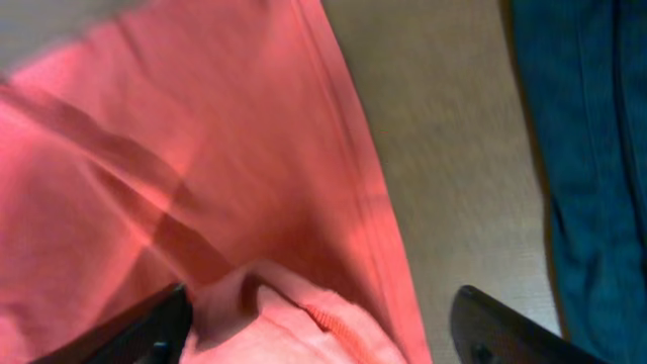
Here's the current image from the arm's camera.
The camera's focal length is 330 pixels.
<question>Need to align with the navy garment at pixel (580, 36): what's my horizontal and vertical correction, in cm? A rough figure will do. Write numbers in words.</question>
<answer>twelve centimetres right, seven centimetres up</answer>
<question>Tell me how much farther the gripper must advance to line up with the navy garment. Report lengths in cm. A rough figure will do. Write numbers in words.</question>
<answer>ten centimetres</answer>
